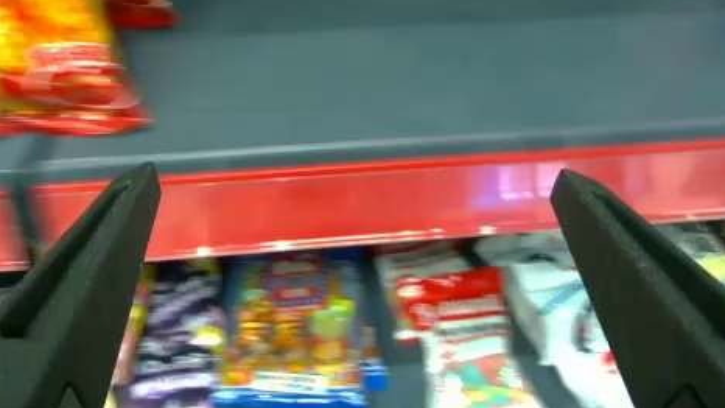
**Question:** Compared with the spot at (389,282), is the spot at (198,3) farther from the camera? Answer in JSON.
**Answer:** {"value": false}

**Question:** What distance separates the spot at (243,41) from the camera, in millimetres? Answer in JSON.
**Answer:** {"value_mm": 314}

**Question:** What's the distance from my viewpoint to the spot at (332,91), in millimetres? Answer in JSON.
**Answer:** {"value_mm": 271}

